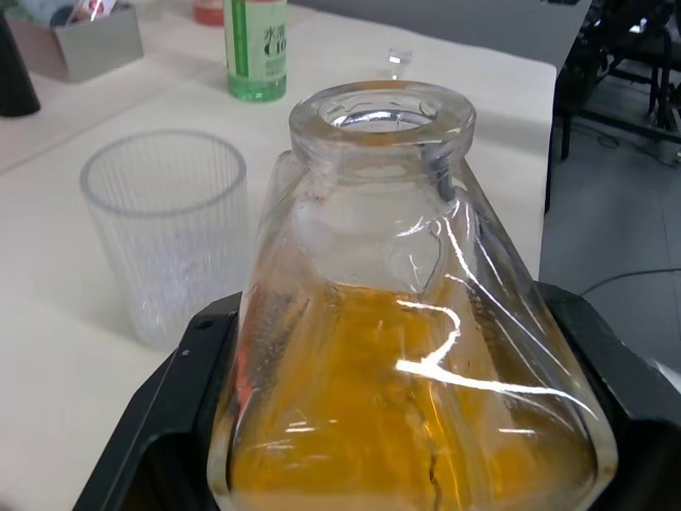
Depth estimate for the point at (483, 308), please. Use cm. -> About 6.6 cm.
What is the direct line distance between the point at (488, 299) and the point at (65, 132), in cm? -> About 41.6 cm.
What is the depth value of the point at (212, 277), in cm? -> About 19.8 cm.
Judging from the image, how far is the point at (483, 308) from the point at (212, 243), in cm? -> About 14.2 cm.
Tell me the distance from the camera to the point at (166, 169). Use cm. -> About 21.0 cm.
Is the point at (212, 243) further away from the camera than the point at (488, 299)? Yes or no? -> Yes.
